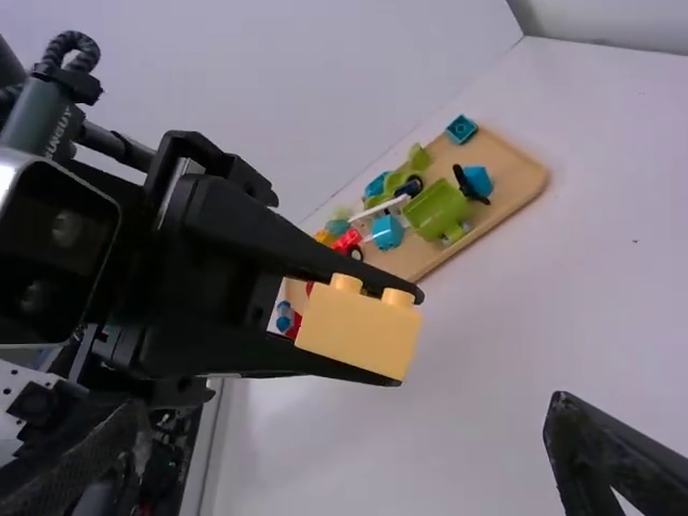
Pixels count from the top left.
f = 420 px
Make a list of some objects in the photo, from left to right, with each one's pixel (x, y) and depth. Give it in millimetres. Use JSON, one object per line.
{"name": "blue toy brick", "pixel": [338, 228], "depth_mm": 655}
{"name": "red toy car", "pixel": [347, 244], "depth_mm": 599}
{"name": "blue toy brick", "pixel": [375, 187], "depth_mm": 652}
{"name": "blue toy brick", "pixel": [387, 231], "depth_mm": 539}
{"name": "green toy vehicle", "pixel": [441, 212], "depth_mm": 453}
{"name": "blue toy brick", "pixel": [462, 129], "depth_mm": 606}
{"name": "blue toy brick", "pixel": [477, 176], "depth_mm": 476}
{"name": "wooden tray", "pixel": [517, 178], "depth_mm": 471}

